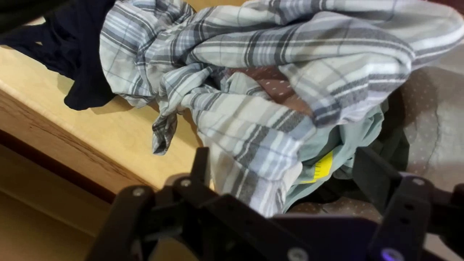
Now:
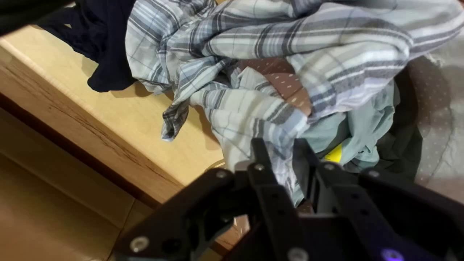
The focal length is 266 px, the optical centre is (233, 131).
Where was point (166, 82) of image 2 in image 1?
[149, 94]
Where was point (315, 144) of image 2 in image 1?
[306, 151]
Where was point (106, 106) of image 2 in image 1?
[87, 124]
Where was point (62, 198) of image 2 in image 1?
[48, 221]
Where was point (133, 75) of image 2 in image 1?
[113, 90]
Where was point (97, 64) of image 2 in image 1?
[73, 81]
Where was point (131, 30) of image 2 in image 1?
[104, 43]
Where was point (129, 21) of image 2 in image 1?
[102, 35]
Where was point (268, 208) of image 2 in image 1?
on the gripper
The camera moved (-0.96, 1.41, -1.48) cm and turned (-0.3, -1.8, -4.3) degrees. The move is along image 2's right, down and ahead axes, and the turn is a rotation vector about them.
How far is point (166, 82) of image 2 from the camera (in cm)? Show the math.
Match in image 1: (149, 94)
Lens distortion: small
Without the rotation = (149, 94) rotated by (0.3, 1.8, 4.3) degrees = (161, 87)
Parallax in x = 161 − 166 = -5 px, too small to triangulate
Depth by eye ≈ 49.8 cm
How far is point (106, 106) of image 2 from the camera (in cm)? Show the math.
Match in image 1: (87, 124)
Lens distortion: small
Without the rotation = (87, 124) rotated by (0.3, 1.8, 4.3) degrees = (99, 112)
Parallax in x = 99 − 106 = -7 px, too small to triangulate
Depth by eye ≈ 59.8 cm
